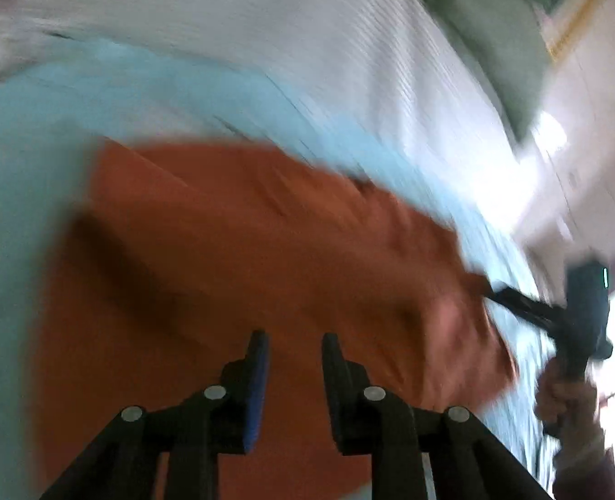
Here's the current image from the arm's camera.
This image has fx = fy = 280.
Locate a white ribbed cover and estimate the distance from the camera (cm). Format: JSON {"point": [302, 43], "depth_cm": 33.9}
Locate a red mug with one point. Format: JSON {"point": null}
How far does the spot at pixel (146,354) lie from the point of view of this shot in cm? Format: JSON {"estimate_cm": 13.1}
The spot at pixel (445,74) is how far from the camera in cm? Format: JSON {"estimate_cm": 41.4}
